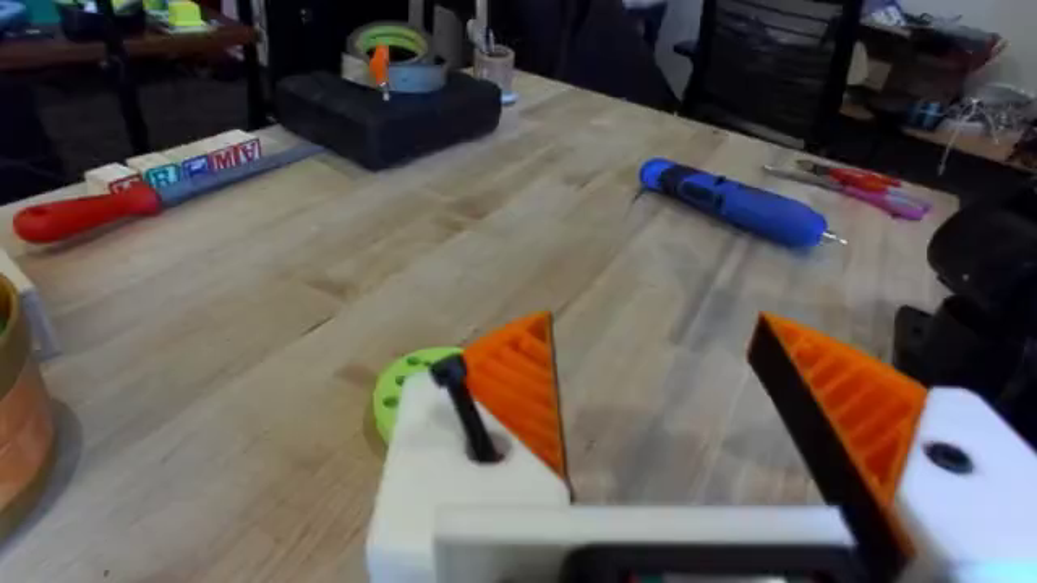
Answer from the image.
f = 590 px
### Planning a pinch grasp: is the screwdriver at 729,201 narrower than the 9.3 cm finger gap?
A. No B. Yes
B

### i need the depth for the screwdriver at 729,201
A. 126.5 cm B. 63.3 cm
B

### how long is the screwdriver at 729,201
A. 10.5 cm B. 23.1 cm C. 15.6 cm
B

